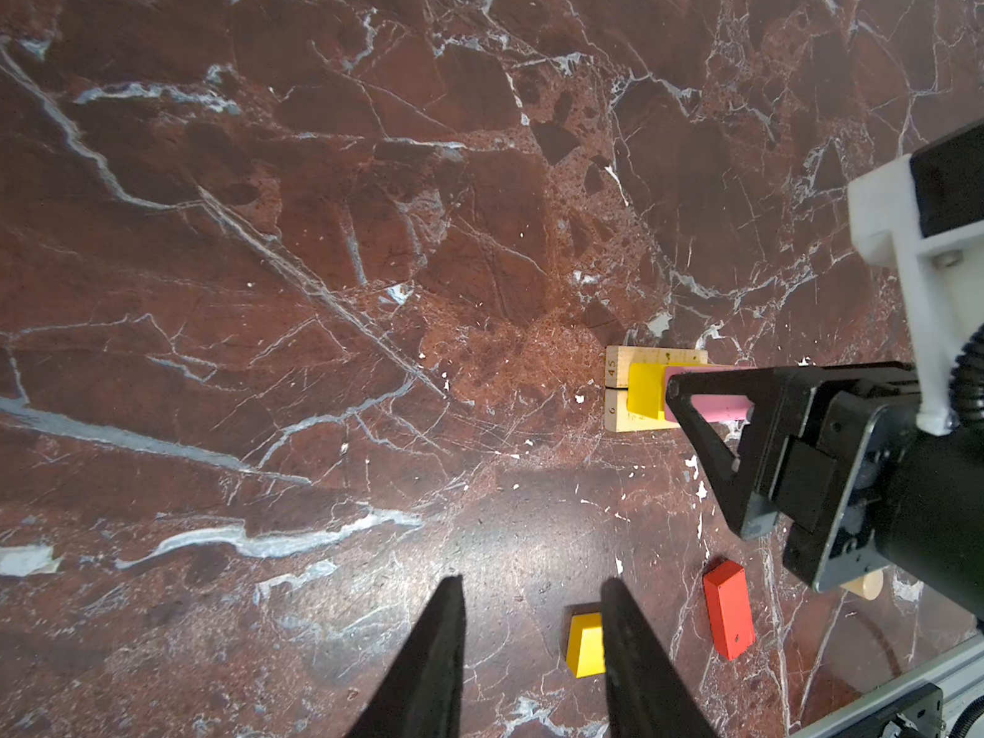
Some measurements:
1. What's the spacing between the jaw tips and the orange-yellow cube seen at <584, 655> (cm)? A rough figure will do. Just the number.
21
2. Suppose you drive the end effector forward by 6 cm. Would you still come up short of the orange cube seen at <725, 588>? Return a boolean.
true
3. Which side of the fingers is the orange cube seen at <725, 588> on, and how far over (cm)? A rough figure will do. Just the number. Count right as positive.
14
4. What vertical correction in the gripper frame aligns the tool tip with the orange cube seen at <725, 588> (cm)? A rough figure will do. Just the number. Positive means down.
19
